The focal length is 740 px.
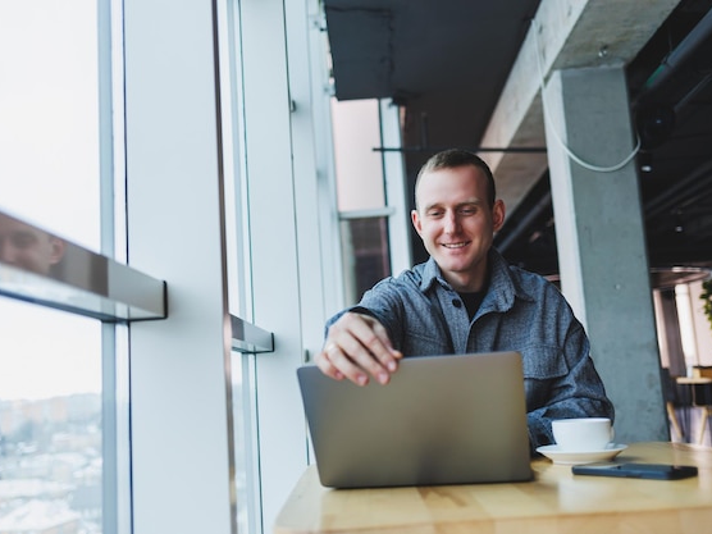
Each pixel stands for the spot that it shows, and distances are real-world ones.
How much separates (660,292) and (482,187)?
19665 mm

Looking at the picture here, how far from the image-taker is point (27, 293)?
99cm

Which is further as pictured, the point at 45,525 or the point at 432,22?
the point at 432,22

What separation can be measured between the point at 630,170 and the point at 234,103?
9.23 ft

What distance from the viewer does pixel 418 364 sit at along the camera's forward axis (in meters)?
1.11

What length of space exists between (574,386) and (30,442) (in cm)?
124

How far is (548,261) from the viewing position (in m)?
14.1

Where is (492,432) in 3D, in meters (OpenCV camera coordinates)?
(0.21, 0.25, 1.13)

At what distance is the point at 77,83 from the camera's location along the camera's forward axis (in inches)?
53.5

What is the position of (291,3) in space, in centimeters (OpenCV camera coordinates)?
(-35, -144, 402)

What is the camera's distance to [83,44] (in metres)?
1.41

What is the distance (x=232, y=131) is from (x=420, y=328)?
1.16 meters

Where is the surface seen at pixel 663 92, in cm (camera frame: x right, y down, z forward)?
(230, -130, 558)

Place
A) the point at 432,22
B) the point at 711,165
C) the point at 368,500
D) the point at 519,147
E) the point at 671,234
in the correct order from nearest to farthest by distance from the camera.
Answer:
the point at 368,500
the point at 432,22
the point at 519,147
the point at 711,165
the point at 671,234

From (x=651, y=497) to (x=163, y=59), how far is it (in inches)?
47.9

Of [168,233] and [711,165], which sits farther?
[711,165]

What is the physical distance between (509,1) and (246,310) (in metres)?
3.21

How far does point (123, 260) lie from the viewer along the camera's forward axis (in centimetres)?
146

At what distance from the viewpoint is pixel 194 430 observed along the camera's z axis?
1384 millimetres

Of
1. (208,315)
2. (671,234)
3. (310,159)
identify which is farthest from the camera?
(671,234)

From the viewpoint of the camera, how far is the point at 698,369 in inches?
422

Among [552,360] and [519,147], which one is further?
[519,147]

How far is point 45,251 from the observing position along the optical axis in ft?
3.04
